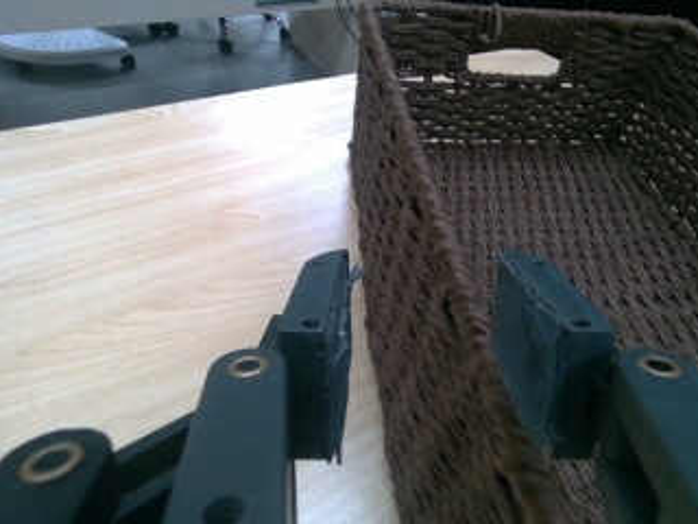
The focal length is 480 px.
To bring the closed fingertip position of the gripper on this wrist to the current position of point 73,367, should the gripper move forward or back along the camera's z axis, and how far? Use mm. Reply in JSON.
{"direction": "forward", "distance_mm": 137}

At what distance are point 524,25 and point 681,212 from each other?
0.183 metres

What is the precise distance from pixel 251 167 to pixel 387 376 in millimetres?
225

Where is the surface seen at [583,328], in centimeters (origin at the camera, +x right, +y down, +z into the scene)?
(3.6, 1.0, 7.0)

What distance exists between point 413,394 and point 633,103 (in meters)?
0.346

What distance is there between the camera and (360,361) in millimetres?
257

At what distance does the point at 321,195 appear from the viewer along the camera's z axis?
1.185ft

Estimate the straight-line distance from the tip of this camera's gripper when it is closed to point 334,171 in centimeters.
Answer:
28.5

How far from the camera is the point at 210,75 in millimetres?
1798

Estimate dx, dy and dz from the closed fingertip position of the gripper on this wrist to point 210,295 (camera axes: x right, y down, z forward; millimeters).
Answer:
(-92, 25, 176)

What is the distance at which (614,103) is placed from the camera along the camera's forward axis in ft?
1.257

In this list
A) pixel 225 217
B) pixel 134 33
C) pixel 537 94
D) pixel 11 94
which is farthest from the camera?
pixel 134 33

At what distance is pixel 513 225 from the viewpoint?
0.327 metres

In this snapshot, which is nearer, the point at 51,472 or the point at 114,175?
the point at 51,472

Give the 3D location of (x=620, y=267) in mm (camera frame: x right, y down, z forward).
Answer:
(181, 4, 304)

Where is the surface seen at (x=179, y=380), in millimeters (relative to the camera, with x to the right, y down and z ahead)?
(-85, 60, 243)

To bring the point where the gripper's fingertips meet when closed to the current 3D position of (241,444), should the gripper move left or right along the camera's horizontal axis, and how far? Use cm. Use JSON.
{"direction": "left", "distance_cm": 2.3}

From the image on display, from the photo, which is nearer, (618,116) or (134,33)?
(618,116)

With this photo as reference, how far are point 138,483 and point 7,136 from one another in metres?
0.424

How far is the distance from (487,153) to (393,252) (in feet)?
0.713

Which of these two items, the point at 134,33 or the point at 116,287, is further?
the point at 134,33

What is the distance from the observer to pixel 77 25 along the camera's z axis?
4.173 feet

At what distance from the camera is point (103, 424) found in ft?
0.734

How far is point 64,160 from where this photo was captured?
1.210 feet

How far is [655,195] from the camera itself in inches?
14.20

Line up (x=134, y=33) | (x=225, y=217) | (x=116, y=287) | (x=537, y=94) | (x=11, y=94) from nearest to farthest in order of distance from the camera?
1. (x=116, y=287)
2. (x=225, y=217)
3. (x=537, y=94)
4. (x=11, y=94)
5. (x=134, y=33)

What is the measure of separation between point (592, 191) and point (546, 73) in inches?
11.27
